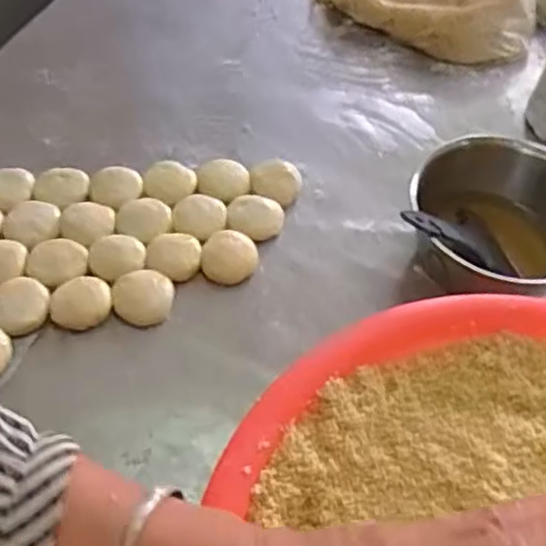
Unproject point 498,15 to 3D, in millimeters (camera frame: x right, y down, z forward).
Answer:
(280, -325, 843)

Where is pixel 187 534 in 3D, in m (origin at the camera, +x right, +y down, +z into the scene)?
(-0.040, 0.120, 0.303)

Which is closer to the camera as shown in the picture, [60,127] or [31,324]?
[31,324]

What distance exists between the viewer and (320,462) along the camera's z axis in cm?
42.0

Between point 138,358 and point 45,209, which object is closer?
point 138,358

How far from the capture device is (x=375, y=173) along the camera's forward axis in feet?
2.461

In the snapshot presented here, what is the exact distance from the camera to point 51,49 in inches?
32.11

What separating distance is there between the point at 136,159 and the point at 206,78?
0.159 m

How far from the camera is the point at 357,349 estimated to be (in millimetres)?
460

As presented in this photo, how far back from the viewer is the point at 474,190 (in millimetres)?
690

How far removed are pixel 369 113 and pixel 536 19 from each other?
0.308 metres

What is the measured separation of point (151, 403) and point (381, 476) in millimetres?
223

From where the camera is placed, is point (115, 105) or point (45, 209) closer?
point (45, 209)

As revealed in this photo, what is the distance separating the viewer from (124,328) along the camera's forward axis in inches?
24.15

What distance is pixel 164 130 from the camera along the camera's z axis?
765 mm

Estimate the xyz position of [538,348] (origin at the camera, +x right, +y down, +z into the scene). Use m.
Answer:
(0.187, 0.053, 0.484)

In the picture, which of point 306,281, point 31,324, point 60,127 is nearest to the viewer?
point 31,324

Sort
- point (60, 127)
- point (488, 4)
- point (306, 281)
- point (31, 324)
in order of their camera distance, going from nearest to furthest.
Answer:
point (31, 324), point (306, 281), point (60, 127), point (488, 4)

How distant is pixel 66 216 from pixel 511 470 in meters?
0.464

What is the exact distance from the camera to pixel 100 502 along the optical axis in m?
0.313

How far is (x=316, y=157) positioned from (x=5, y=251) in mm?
356

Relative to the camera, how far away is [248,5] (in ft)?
3.037

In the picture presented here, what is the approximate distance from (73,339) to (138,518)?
0.324m
